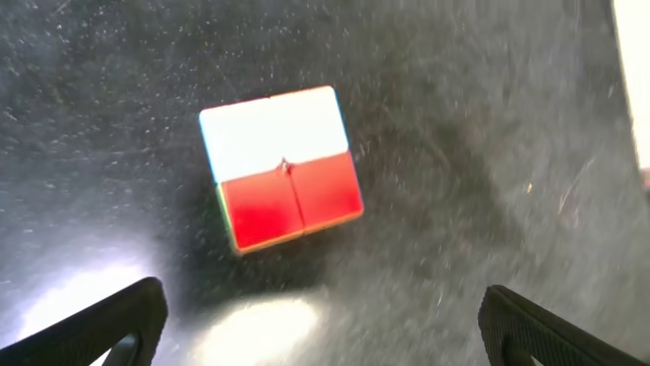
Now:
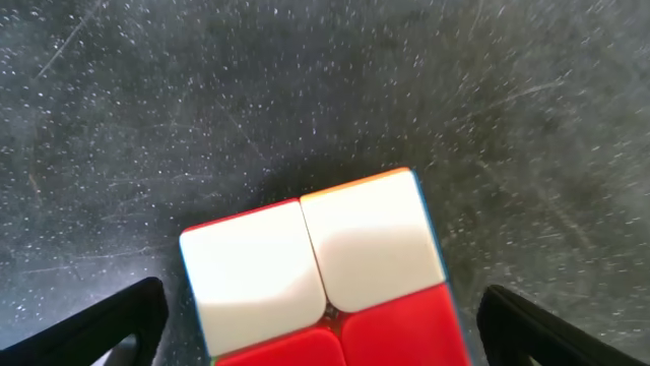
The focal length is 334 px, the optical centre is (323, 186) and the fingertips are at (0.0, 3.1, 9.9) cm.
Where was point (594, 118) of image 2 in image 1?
[457, 85]
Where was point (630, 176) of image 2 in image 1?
[475, 124]
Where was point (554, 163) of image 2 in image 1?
[430, 112]
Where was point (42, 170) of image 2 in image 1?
[63, 85]
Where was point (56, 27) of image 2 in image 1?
out of view
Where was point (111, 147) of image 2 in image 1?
[119, 73]
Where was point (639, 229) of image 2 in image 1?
[478, 158]
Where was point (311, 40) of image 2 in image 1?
[271, 9]
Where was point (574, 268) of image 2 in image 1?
[437, 179]
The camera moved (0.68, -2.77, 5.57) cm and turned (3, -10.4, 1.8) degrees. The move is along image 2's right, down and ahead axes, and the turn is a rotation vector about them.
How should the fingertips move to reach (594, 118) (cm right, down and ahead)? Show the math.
In image 1: (457, 85)
Lens distortion: small
With the camera's turn undone = (457, 85) rotated by (-3, 10.4, -1.8) degrees = (528, 90)
Shift in x = 528 - 594 = -66 px
Pixels from centre = 528 - 323 = 205 px
Depth = (focal length * move right - pixels from centre * move ahead) / shift = (334 * 0.68 - 205 * 5.57) / (-66) = (227.12 - 1141.85) / (-66) = -914.73 / (-66) = 13.9 cm
Right of the camera ≈ 11.5 cm
Down from the camera ≈ -2.8 cm
Offset = (right, down, depth) - fingertips = (11.5, -2.8, 13.9) - (0.0, 3.1, 9.9) = (11.5, -5.9, 4.0) cm
Between the fingers? no
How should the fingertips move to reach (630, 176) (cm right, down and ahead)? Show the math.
In image 1: (475, 124)
Lens distortion: small
With the camera's turn undone = (475, 124) rotated by (-3, 10.4, -1.8) degrees = (552, 130)
Shift in x = 552 - 630 = -78 px
Pixels from centre = 552 - 323 = 229 px
Depth = (focal length * move right - pixels from centre * move ahead) / shift = (334 * 0.68 - 229 * 5.57) / (-78) = (227.12 - 1275.53) / (-78) = -1048.41 / (-78) = 13.4 cm
Right of the camera = (x - centre x) * depth / focal length = (630 - 323) * 13.4 / 334 = 12.3 cm
Down from the camera = (y - centre y) * depth / focal length = (176 - 186) * 13.4 / 334 = -0.4 cm
Offset = (right, down, depth) - fingertips = (12.3, -0.4, 13.4) - (0.0, 3.1, 9.9) = (12.3, -3.5, 3.5) cm
Between the fingers? no
